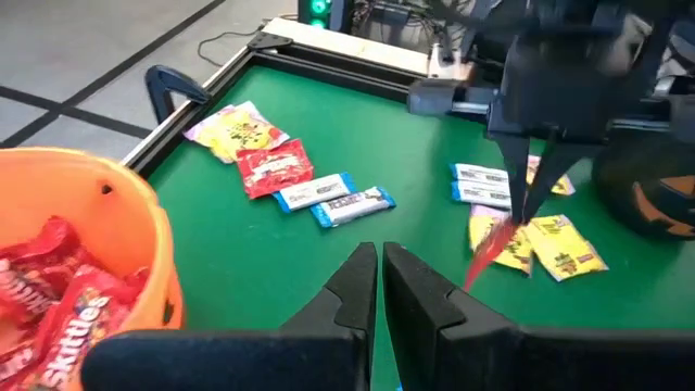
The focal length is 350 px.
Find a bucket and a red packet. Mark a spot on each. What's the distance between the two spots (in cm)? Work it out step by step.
Bucket: pixel (71, 185), depth ≈ 24.1 cm
Red packet: pixel (276, 168), depth ≈ 40.7 cm
Offset in the image plane ≈ 11.1 cm
Depth offset = 40.7 - 24.1 = 16.6 cm
Straight-line distance = √(offset in the image plane² + depth offset²) = √(11.1² + 16.6²) = 20.0 cm
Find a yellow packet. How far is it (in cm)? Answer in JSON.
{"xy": [568, 256], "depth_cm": 38.3}
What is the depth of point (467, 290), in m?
0.346
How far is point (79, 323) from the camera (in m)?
0.230
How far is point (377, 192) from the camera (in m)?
0.410
